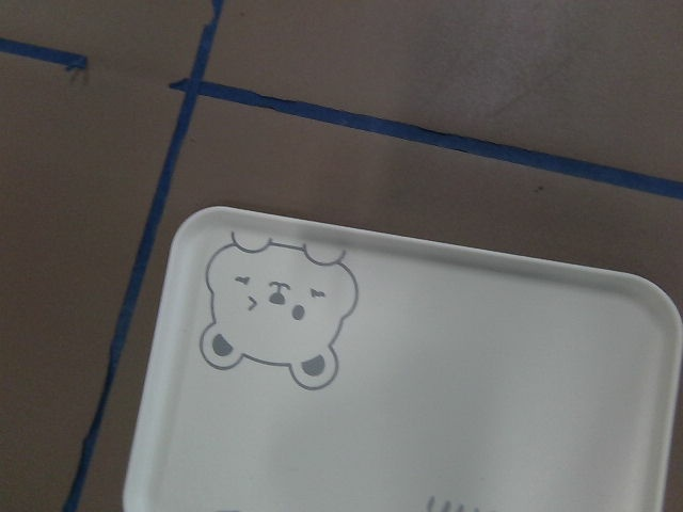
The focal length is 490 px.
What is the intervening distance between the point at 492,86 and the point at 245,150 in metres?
0.17

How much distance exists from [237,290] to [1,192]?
19.9 centimetres

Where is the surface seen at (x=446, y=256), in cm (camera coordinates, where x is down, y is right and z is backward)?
(0.1, 6.4, -30.6)

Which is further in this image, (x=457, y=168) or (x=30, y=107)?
(x=30, y=107)

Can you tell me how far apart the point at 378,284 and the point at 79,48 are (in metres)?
0.28

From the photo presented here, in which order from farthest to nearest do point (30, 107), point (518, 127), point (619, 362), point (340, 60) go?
point (30, 107) → point (340, 60) → point (518, 127) → point (619, 362)

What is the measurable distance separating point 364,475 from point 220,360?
0.12 m

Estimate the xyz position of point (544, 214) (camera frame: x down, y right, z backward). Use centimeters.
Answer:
(-2.4, 12.4, -30.2)

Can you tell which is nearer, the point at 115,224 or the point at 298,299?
the point at 298,299

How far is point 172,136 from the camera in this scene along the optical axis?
1.134 feet

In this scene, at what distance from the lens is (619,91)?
0.991 feet

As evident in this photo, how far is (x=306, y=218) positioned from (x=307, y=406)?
0.398ft

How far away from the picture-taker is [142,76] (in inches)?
13.93

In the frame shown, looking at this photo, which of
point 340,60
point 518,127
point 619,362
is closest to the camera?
point 619,362

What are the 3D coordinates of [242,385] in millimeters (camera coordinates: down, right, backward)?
(85, -65, -320)

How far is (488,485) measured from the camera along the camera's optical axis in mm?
291

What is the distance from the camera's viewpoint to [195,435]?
12.63 inches

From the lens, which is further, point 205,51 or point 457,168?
point 205,51

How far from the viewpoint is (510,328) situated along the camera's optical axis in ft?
0.98

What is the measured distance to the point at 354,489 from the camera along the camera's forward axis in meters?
0.30

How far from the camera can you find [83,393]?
13.30 inches

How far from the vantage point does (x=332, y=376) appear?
1.023 feet

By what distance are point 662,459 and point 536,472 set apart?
6.9cm
